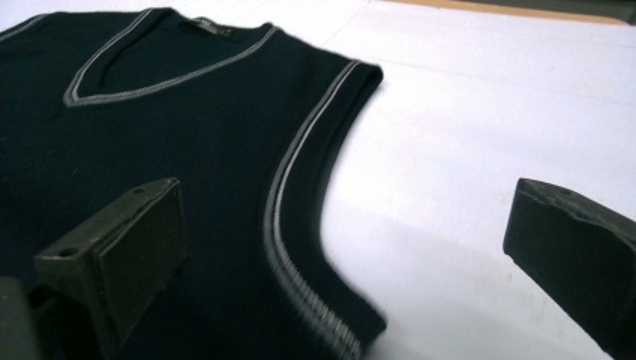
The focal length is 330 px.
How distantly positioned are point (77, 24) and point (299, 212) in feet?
1.152

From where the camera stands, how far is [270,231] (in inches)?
6.09

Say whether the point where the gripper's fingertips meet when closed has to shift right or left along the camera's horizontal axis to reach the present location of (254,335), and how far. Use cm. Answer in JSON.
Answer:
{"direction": "left", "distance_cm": 3.3}

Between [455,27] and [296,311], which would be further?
[455,27]

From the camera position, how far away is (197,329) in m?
0.126

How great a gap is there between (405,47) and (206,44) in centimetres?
18.2

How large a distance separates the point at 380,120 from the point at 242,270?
132 mm

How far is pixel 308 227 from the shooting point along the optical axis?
15.7 centimetres

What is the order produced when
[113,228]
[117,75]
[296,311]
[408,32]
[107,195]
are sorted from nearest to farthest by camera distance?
[113,228]
[296,311]
[107,195]
[117,75]
[408,32]

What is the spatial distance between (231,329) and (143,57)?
0.835ft

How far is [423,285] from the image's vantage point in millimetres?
137

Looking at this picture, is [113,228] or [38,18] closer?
[113,228]

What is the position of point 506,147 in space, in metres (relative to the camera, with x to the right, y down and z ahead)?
(0.115, -0.019, 0.197)

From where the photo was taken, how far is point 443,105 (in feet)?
0.750

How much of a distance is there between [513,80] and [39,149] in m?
0.328

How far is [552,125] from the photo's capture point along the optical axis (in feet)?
0.693

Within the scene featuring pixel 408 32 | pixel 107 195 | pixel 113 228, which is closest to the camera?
pixel 113 228

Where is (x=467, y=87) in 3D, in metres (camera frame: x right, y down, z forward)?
(0.113, -0.069, 0.244)

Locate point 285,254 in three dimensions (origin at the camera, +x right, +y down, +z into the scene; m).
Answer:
(-0.014, 0.034, 0.147)

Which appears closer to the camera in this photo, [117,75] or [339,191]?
[339,191]

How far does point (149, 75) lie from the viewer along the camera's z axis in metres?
0.257

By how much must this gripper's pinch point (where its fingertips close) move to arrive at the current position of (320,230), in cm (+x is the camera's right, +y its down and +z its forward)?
(-0.7, 1.8, 4.4)

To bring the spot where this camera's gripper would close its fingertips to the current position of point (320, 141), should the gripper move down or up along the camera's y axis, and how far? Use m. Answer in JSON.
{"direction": "up", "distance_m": 0.029}

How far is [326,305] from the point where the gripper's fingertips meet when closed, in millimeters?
48

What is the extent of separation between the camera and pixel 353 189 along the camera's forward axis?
0.175m

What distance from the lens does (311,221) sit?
159 millimetres

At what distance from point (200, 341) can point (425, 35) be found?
0.314m
